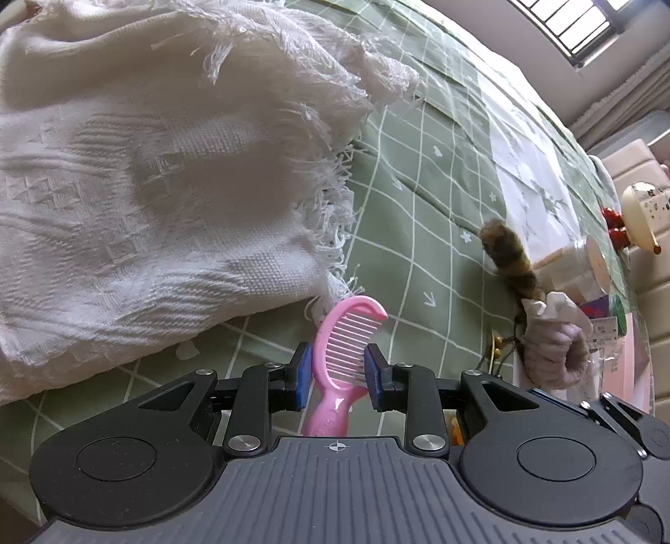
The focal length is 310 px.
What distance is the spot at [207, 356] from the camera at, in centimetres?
Estimated at 16.2 centimetres.
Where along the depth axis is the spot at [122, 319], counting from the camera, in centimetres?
Roughly 12.0 centimetres.
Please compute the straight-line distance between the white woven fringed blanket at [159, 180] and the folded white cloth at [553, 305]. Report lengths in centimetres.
It's about 33.6 centimetres.
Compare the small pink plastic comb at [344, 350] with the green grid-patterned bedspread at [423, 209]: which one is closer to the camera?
The small pink plastic comb, I think.
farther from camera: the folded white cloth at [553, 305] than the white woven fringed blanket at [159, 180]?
yes
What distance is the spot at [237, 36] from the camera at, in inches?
Looks like 4.9 inches.
